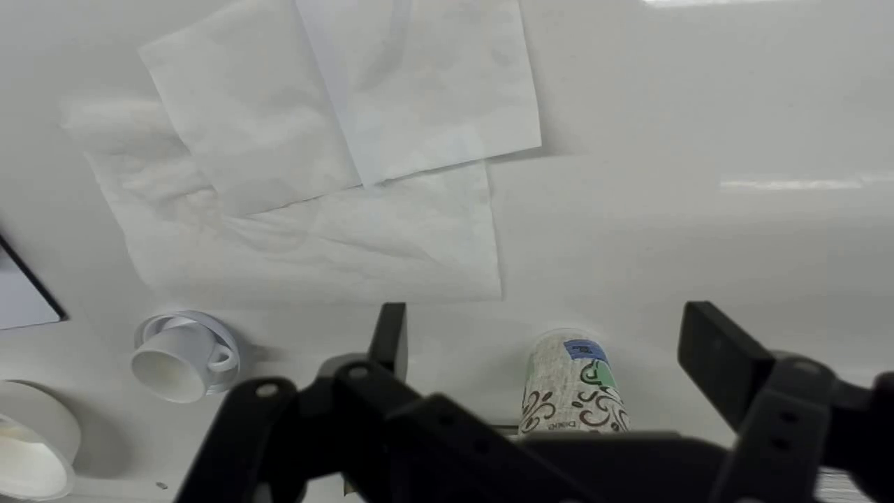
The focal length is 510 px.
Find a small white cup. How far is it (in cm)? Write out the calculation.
Pixel: (181, 360)
Opposite edges: (151, 392), (211, 332)
Span in the image = √((211 − 151)² + (392 − 332)²) = 85 px
True span ≈ 6.6 cm
Distance = focal length × true span ÷ span in the image = 510 × 6.6 ÷ 85 = 39.6 cm
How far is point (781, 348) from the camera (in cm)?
38.3
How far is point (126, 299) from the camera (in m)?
0.44
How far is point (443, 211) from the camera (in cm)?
35.4
